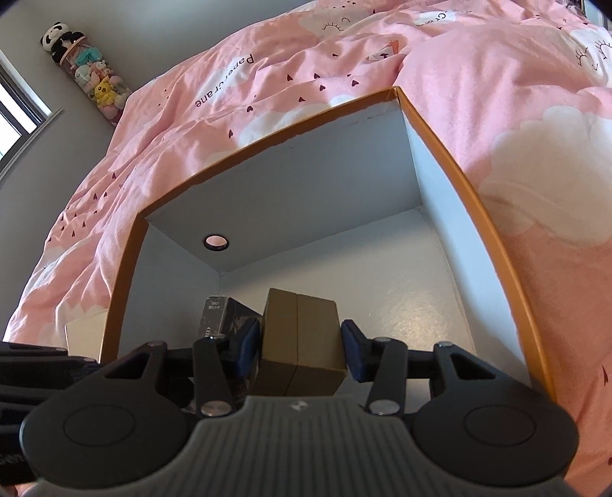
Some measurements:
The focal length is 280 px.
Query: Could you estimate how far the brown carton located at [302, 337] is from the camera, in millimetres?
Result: Roughly 129 mm.
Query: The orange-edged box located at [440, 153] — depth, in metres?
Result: Around 0.113 m.
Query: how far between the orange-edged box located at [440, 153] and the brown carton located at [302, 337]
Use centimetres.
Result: Just about 10.5 cm.
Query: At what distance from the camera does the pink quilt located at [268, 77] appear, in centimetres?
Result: Somewhere near 44.4 cm.
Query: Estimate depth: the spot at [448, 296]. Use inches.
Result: The depth is 7.3 in.
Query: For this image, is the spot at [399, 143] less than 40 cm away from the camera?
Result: Yes
